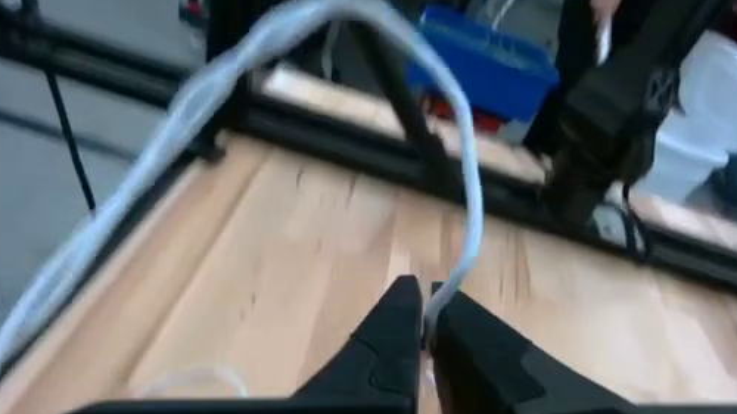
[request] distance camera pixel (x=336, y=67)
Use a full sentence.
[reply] Measured from the camera, pixel (x=336, y=67) is 245.5cm away.
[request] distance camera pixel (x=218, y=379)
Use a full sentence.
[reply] Measured from the camera, pixel (x=218, y=379) is 26.9cm away.
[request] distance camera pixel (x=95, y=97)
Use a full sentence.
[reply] Measured from the camera, pixel (x=95, y=97) is 174.8cm away.
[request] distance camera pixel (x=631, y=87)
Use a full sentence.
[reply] Measured from the camera, pixel (x=631, y=87) is 39.1cm away.
